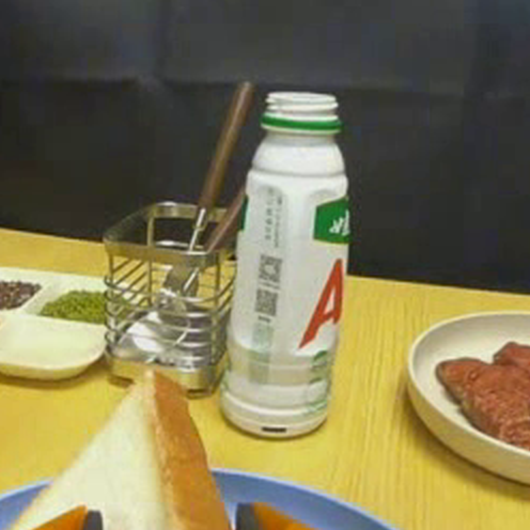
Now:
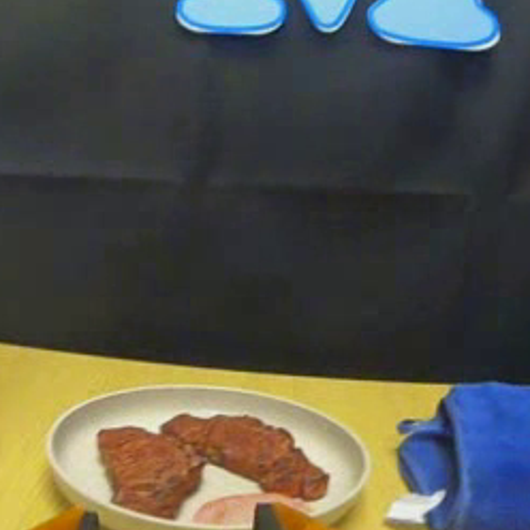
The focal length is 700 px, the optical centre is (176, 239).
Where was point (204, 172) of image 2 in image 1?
[490, 88]
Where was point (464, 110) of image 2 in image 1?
out of view
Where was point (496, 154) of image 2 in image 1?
out of view
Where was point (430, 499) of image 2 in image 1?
out of view
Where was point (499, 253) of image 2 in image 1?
out of view
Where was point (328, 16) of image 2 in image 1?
out of view
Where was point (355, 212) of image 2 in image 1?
out of view
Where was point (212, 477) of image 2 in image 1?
out of view
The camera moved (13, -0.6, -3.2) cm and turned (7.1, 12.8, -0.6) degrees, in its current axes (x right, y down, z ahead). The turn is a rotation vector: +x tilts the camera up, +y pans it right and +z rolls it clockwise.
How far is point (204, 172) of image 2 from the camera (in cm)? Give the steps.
Match in image 1: (490, 88)
Lens distortion: too large to triangulate
Estimated depth ≈ 71.3 cm
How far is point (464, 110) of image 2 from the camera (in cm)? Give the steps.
Match in image 1: out of view, so can't triangulate
Estimated depth ≈ 68.4 cm
